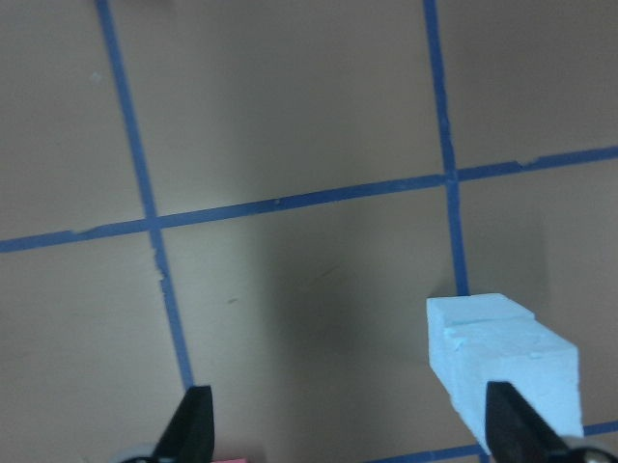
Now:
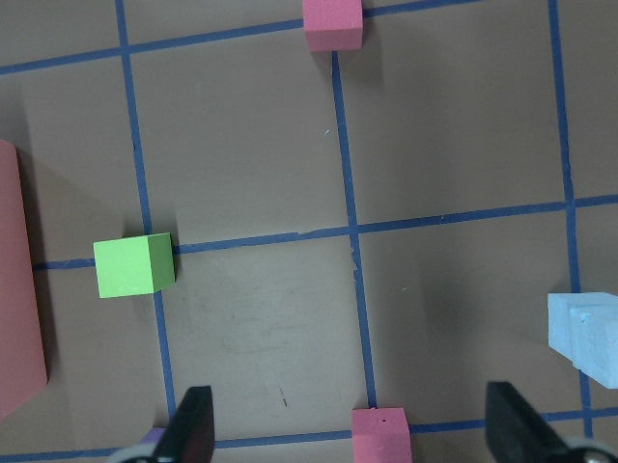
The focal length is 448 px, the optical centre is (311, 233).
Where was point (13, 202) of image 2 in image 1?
out of view
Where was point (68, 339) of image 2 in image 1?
out of view
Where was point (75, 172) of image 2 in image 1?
out of view
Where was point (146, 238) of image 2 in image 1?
out of view
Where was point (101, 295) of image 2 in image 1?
out of view
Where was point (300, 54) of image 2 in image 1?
out of view
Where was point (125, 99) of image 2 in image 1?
out of view
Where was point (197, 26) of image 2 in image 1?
out of view
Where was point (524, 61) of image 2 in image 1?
out of view
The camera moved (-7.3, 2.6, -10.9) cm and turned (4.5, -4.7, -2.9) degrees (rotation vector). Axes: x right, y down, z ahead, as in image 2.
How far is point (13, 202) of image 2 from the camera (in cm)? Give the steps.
Match in image 1: out of view, so can't triangulate
Estimated depth ~ 52.2 cm
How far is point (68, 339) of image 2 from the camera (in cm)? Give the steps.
Match in image 1: out of view, so can't triangulate
Estimated depth ~ 54.4 cm
